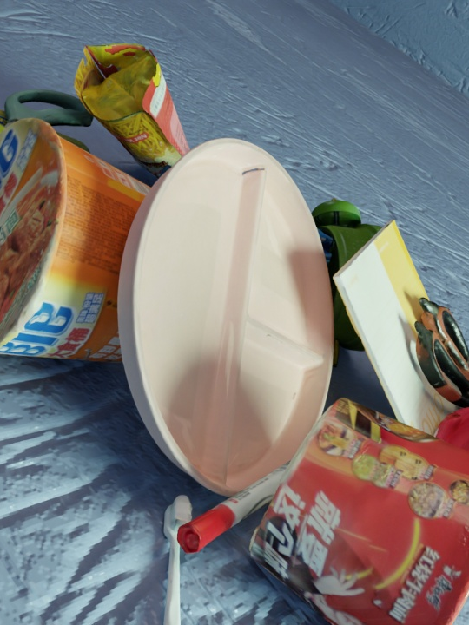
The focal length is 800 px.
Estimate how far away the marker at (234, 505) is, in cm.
48.7
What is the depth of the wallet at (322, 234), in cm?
67.6
